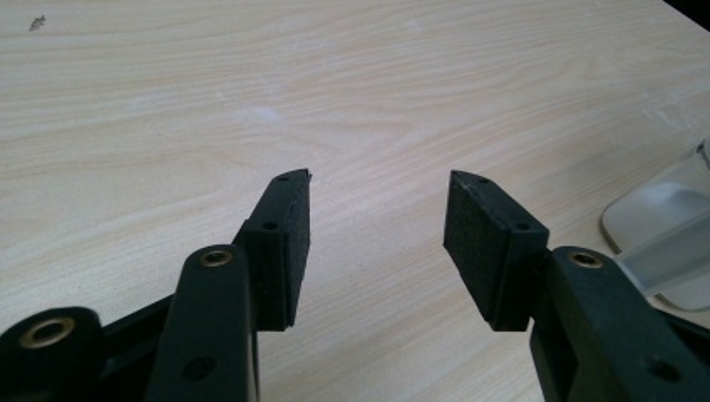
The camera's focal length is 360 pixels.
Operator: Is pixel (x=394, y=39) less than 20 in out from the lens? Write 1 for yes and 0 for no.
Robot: 1
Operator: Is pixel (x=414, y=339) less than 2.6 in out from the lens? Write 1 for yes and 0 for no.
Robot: 0
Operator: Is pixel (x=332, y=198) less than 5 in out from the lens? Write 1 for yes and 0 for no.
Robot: 0
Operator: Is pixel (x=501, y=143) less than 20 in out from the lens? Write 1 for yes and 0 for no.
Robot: 1
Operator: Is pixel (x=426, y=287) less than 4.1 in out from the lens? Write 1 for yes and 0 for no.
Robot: 0
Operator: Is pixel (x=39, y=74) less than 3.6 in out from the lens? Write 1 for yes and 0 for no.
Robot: 0
